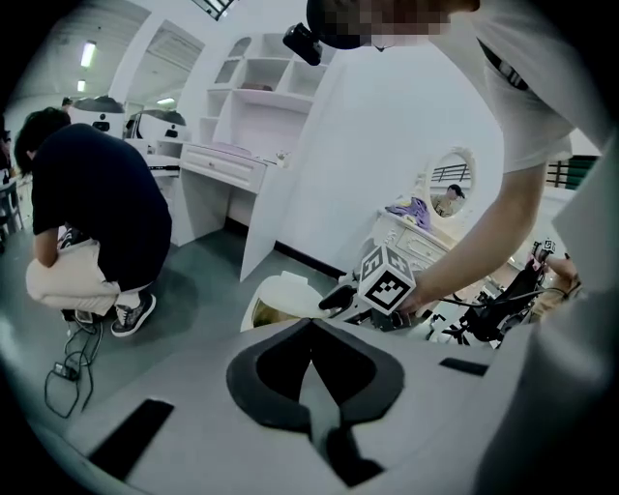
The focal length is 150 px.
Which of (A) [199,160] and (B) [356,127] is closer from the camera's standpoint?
(A) [199,160]

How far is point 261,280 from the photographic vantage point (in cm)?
101.8

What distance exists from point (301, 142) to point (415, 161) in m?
0.889

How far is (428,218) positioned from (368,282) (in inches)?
34.62

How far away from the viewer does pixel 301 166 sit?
1.112 metres

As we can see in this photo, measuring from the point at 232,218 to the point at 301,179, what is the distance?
0.844 m

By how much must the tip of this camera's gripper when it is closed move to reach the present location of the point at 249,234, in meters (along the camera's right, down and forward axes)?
(-0.360, -0.126, 0.667)

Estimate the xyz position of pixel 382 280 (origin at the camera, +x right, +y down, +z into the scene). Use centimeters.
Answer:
(10.0, 4.8, 19.5)

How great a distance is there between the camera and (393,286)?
0.194 meters

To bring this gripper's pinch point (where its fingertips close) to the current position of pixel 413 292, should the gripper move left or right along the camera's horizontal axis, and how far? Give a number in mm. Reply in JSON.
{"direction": "right", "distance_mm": 180}

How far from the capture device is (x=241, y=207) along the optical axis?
1.372 m

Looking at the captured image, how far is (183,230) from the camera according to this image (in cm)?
89.5

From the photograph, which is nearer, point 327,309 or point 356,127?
point 327,309

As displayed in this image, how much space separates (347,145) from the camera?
3.264 ft

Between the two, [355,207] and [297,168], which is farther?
[355,207]

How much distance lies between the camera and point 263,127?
103.9 centimetres

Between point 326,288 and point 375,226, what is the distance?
0.664 metres

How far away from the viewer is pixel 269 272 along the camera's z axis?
1134 millimetres

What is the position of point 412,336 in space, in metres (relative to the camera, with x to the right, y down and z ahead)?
(0.906, 0.811, 1.050)

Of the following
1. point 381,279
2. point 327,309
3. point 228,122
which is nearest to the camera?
point 381,279

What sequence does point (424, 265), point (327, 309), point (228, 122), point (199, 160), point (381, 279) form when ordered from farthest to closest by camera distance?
1. point (228, 122)
2. point (424, 265)
3. point (199, 160)
4. point (327, 309)
5. point (381, 279)

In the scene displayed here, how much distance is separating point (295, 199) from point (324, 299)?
3.493ft

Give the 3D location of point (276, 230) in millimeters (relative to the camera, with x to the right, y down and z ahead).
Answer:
(-317, -149, 1260)

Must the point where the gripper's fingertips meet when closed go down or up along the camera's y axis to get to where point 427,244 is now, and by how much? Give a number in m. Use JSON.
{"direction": "up", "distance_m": 0.073}

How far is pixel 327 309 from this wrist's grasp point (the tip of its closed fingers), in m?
0.252

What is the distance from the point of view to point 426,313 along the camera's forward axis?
4.366 ft

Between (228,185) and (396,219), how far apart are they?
1405 millimetres
